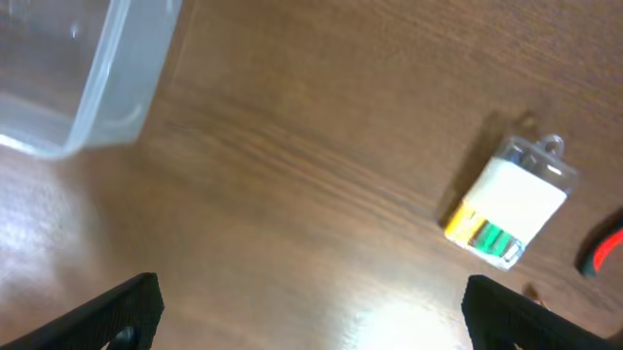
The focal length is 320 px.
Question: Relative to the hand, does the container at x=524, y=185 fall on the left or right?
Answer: Right

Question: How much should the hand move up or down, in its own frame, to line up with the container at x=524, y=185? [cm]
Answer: Down: 5.0 centimeters

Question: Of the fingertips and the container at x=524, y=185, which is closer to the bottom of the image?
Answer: The fingertips

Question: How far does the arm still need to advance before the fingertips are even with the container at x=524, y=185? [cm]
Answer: 17.2 centimeters

